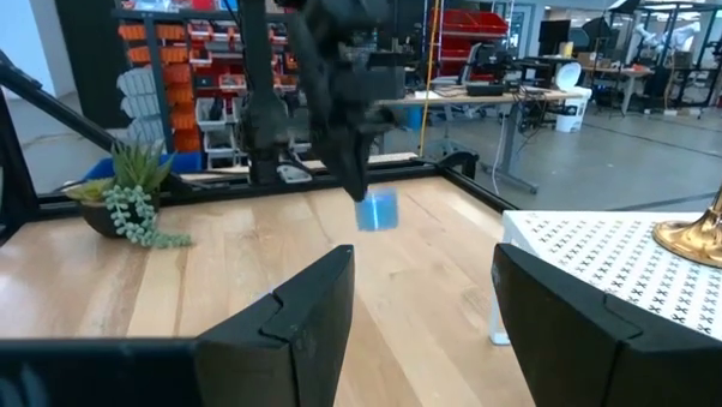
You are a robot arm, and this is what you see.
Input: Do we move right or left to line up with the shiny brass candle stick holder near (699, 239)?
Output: right
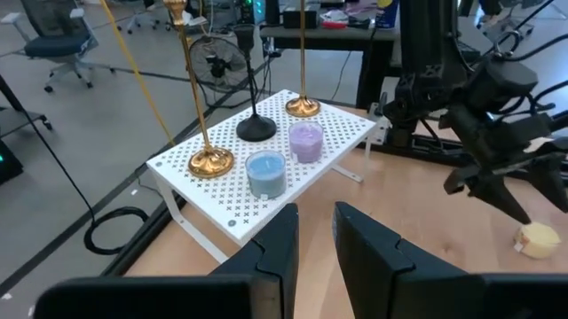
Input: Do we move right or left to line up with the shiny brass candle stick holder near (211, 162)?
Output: left
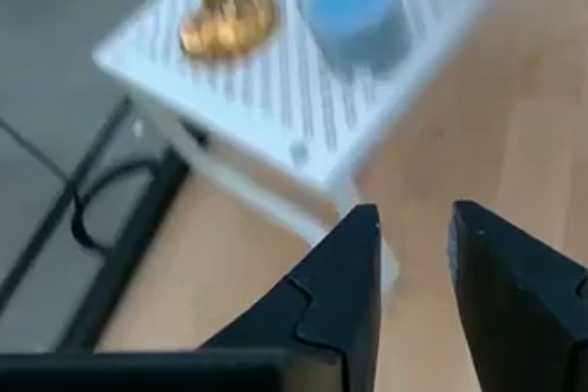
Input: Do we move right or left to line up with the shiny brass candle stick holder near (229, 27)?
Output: left
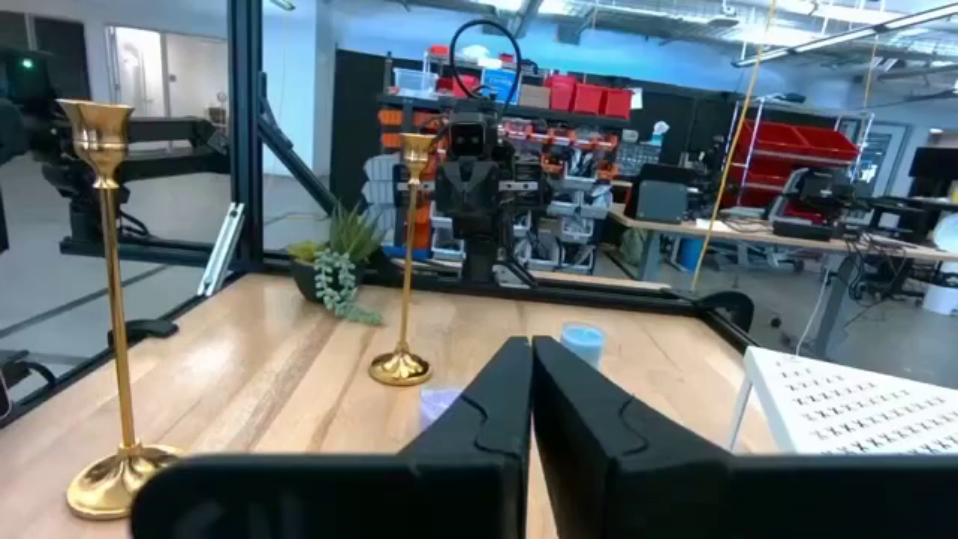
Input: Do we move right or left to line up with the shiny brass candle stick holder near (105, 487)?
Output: left
